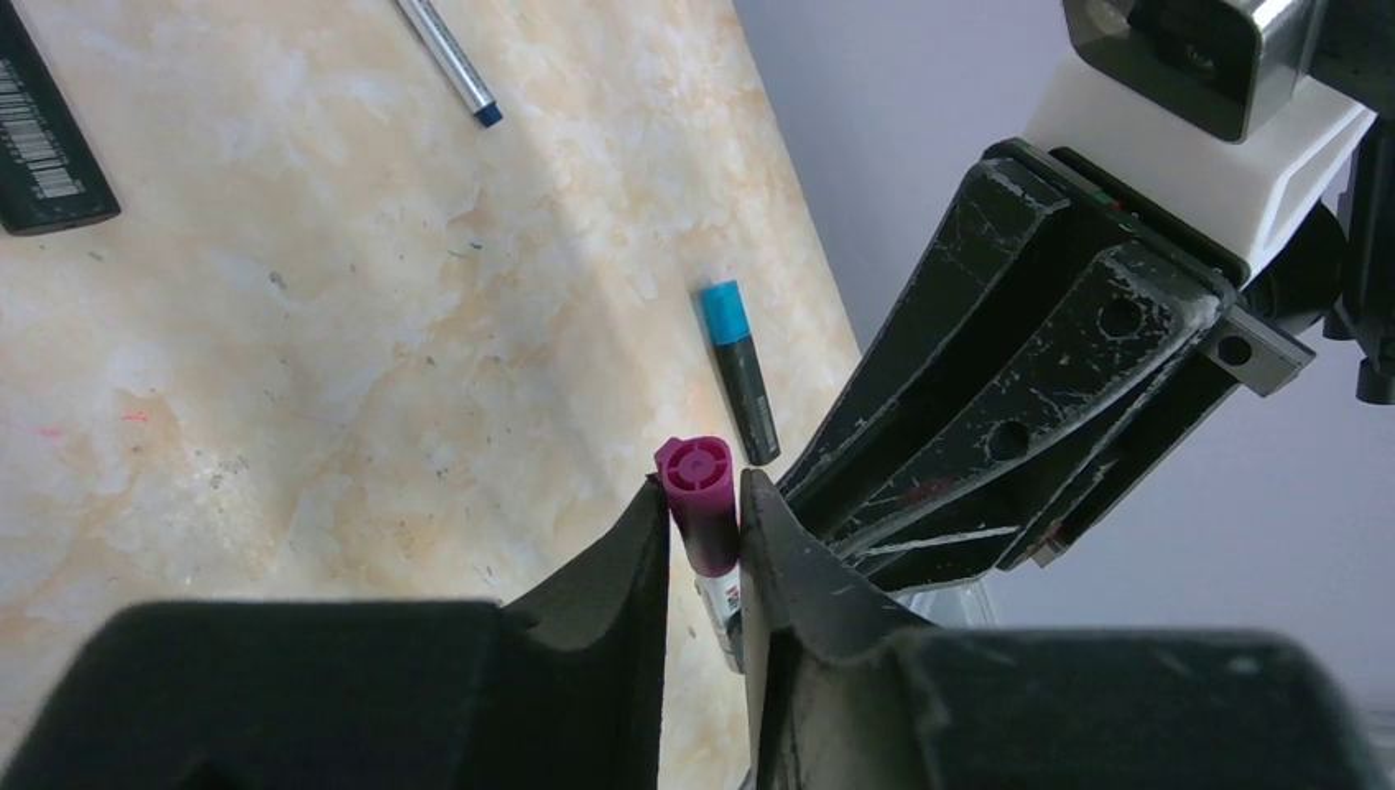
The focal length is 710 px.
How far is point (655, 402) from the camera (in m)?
0.36
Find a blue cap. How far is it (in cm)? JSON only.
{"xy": [729, 328], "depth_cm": 39.5}
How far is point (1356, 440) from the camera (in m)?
0.48
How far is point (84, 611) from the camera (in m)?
0.17
